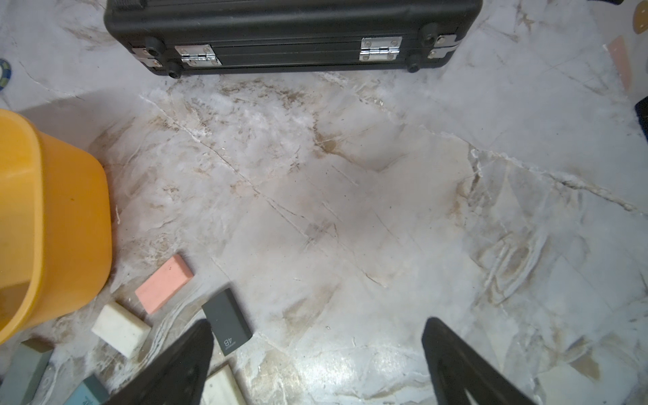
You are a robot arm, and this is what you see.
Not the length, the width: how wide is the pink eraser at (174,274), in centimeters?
2.5cm
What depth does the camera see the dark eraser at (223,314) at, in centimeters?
19.2cm
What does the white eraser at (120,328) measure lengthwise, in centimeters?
4.7cm
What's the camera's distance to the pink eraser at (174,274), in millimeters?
201mm
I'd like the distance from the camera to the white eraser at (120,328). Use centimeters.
19.7cm
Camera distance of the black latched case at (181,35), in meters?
0.186m
